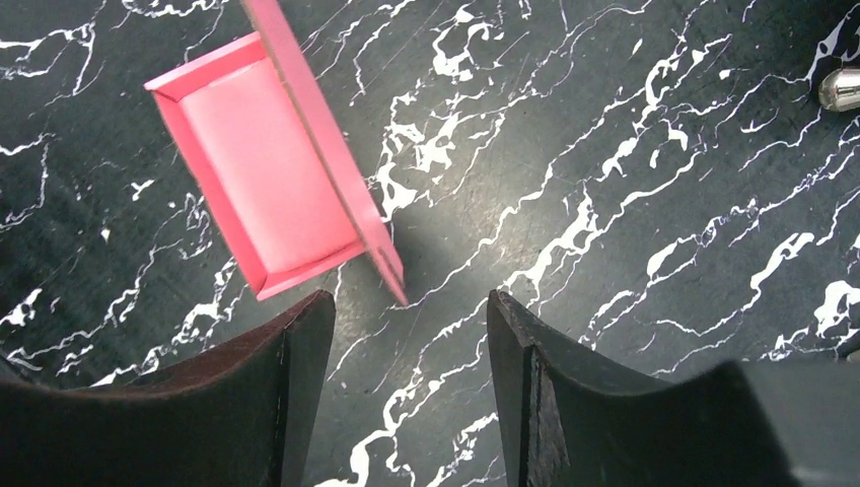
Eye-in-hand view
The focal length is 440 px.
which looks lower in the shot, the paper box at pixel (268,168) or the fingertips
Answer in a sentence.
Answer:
The fingertips are lower in the shot.
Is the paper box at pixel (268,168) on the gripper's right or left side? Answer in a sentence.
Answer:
To grasp the paper box at pixel (268,168), the jaws have to slide left.
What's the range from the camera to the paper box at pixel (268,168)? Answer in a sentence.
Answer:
The distance from the camera to the paper box at pixel (268,168) is 25.8 centimetres.
